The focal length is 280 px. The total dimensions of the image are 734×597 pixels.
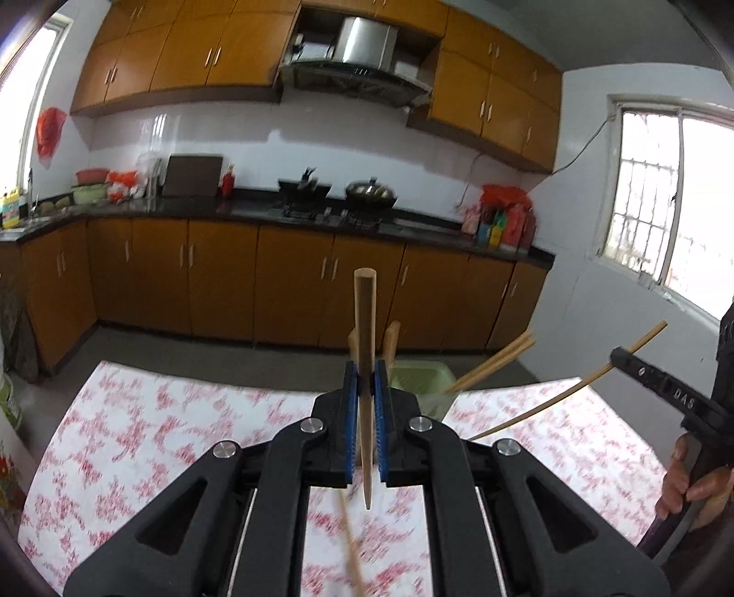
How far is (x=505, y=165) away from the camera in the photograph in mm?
1961

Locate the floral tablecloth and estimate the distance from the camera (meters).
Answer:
(159,427), 0.302 meters

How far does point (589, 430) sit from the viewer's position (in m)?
0.455

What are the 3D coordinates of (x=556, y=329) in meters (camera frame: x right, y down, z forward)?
(1.339, 0.213, 1.664)

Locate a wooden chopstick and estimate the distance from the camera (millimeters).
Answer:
(364,321), 100 millimeters

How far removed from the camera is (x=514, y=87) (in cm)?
135.6

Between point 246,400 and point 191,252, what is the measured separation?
1145mm

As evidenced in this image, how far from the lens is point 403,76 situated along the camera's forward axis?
1.187m

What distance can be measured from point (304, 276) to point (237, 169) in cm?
92.8

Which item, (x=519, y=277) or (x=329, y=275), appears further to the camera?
(x=519, y=277)

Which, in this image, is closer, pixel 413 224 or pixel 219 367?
pixel 219 367

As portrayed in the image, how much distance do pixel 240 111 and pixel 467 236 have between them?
1.863 m

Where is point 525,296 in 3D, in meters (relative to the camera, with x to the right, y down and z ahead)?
(1.145, -0.016, 1.802)

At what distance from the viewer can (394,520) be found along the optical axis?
0.888 ft

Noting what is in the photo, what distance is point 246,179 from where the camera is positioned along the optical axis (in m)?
1.638

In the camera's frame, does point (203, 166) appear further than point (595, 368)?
Yes

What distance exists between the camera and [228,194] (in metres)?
1.592

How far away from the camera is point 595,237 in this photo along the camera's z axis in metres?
1.366

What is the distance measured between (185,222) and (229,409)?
3.854 feet

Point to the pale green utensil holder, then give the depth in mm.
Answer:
[414, 376], 361 mm
